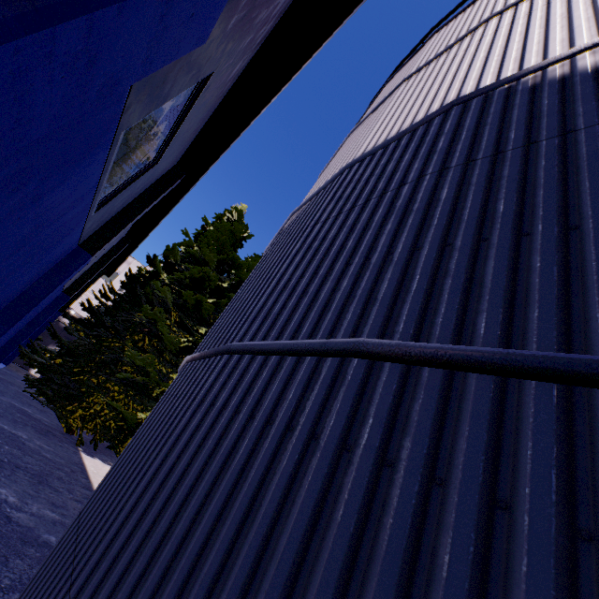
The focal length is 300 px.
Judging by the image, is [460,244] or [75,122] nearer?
[460,244]

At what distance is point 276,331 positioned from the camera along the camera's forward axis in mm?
2379

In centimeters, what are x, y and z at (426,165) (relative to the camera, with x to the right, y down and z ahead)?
(112, -119, 264)

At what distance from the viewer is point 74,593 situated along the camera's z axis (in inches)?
71.5

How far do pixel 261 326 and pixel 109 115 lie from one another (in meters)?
3.75

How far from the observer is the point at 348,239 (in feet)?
8.74

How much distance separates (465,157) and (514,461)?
225 cm

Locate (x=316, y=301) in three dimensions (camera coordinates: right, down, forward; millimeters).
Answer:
(132, 18, 2281)

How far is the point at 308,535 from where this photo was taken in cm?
115

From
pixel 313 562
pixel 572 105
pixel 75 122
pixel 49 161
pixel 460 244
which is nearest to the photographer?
pixel 313 562

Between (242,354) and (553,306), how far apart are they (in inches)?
79.4

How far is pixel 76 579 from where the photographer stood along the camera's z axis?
1.91 m

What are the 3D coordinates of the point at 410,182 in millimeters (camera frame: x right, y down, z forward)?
(968, -1017, 2613)

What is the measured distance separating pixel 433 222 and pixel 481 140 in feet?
3.32

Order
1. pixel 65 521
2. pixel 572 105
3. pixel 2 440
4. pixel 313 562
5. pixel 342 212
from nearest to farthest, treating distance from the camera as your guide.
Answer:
pixel 313 562 → pixel 572 105 → pixel 342 212 → pixel 65 521 → pixel 2 440

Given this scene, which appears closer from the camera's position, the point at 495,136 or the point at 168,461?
the point at 168,461

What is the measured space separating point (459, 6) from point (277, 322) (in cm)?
1003

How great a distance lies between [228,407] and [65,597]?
1481mm

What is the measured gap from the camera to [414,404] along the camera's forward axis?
4.17 ft

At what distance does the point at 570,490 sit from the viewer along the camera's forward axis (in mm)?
867

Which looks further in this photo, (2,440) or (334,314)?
(2,440)

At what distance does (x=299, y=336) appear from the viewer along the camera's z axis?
6.92ft

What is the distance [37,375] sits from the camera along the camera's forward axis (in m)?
28.9
